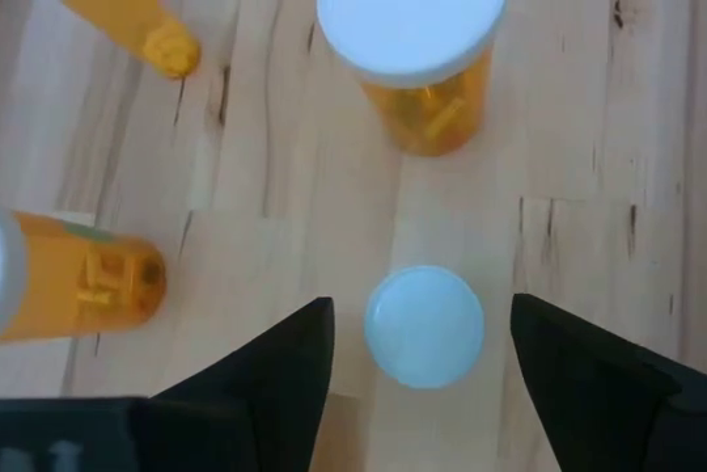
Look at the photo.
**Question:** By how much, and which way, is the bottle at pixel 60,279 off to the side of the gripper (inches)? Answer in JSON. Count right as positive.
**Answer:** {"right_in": -4.2}

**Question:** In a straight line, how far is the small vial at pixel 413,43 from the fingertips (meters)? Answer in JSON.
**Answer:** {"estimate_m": 0.064}

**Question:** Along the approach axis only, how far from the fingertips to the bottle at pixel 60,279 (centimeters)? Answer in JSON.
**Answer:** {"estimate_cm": 1.8}

